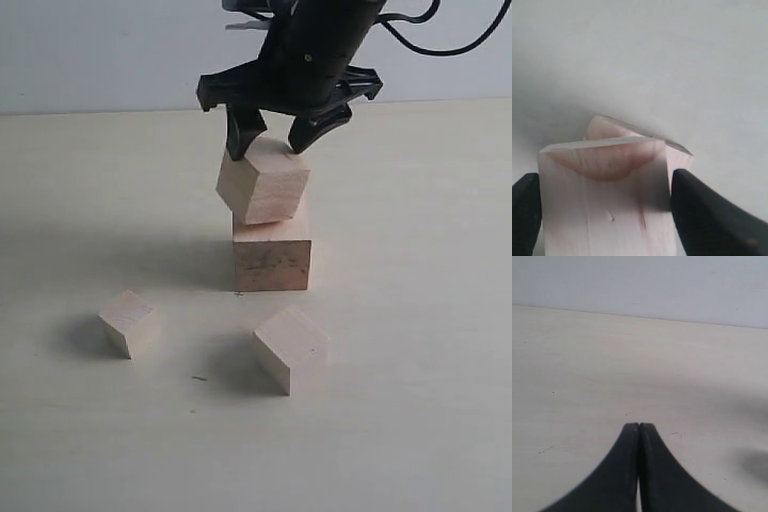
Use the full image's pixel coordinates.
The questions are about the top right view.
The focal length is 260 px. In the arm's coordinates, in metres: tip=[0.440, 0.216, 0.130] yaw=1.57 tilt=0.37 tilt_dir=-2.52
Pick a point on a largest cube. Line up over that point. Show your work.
Largest cube: at (605, 200)
Spot straight below the gripper: (604, 191)
Gap right in the picture ≈ 0.002 m
Gap up in the picture ≈ -0.001 m
Picture right, in the arm's axes = (cos(yaw), sin(yaw)) = (cos(1.57), sin(1.57)) = (0.001, 1.000)
Picture up, in the arm's axes = (-sin(yaw), cos(yaw)) = (-1.000, 0.001)
Move = gap right × picture right + gap up × picture up = 0.002 × (0.001, 1.000) + (-0.001) × (-1.000, 0.001) = (0.001, 0.002) m
New position = tip + move = (0.440, 0.216) + (0.001, 0.002) = (0.441, 0.218) m
Distance to move = √(0.001² + 0.002²) = 0.002 m
Lined up before moving (within 0.02 m)? 0.002 < 0.02, so yes
